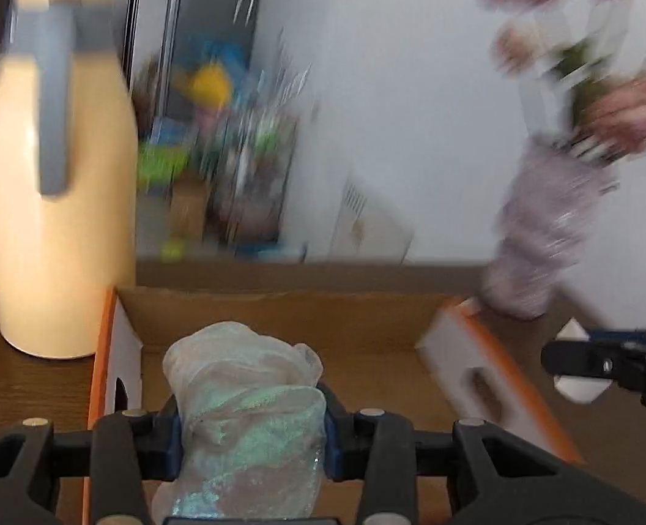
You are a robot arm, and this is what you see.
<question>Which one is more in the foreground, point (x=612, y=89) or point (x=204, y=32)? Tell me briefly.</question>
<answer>Point (x=612, y=89) is nearer.</answer>
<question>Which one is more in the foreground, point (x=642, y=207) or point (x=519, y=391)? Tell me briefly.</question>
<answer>Point (x=519, y=391) is nearer.</answer>
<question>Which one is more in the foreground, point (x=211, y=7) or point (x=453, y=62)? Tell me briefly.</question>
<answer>Point (x=453, y=62) is nearer.</answer>
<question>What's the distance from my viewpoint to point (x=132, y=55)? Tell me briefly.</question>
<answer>Looks like 382.8 cm.</answer>
